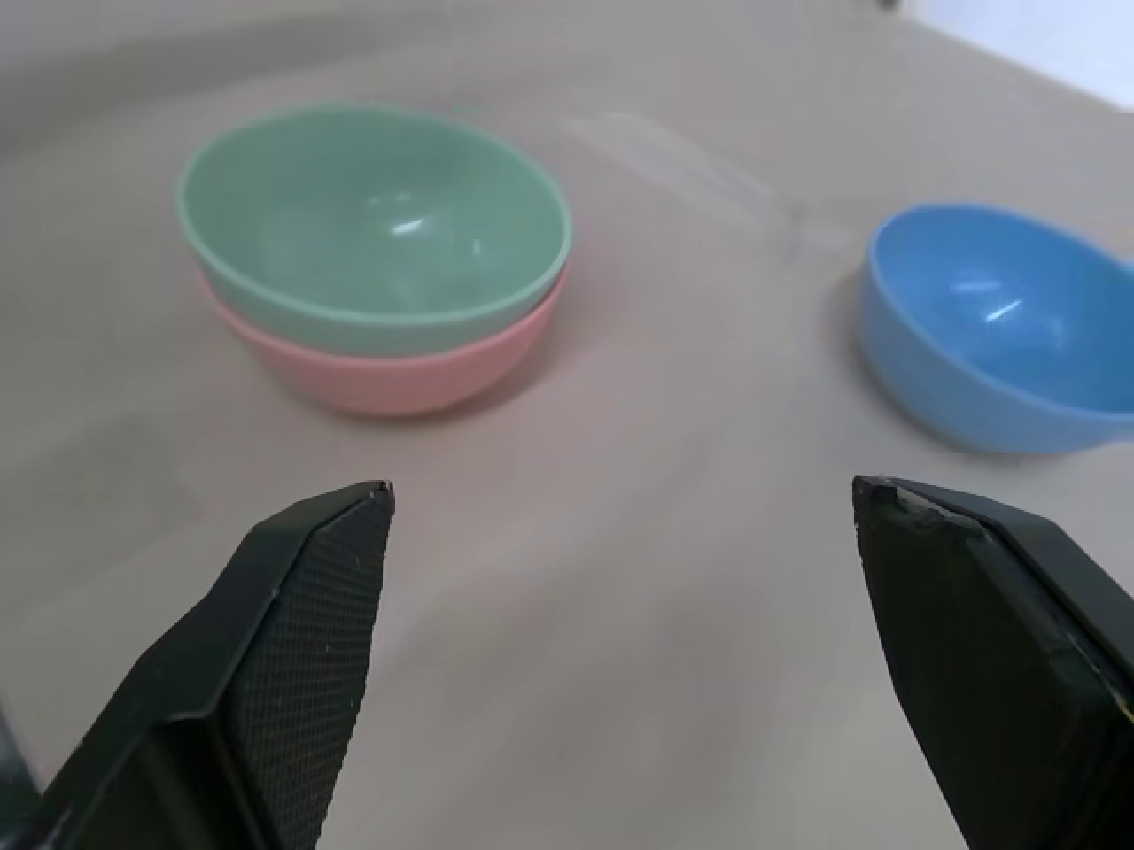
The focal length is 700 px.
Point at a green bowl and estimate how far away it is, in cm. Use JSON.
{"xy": [376, 222], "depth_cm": 30.7}
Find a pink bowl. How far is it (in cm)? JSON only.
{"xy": [394, 365], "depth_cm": 21.9}
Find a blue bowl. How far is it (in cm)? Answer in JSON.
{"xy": [1001, 332], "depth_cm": 33.1}
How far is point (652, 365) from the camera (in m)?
0.310
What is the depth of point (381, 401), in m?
0.236
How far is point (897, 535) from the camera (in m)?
0.086
